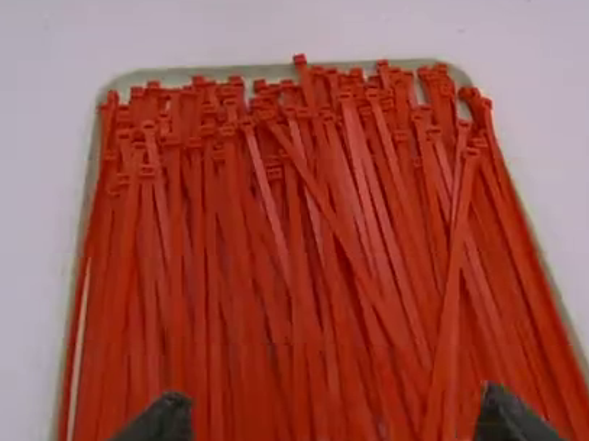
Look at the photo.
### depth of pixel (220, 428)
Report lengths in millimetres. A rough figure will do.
263 millimeters

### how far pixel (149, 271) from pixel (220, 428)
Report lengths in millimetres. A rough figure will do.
91 millimeters

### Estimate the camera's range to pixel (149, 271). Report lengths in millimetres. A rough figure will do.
305 millimeters

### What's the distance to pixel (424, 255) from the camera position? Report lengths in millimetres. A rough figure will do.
311 millimeters

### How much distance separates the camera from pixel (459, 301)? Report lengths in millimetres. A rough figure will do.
295 millimeters

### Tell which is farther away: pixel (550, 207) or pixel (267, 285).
pixel (550, 207)

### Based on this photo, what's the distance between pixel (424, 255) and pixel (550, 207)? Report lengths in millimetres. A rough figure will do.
103 millimeters

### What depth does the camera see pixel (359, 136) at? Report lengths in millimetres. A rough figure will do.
356 millimeters

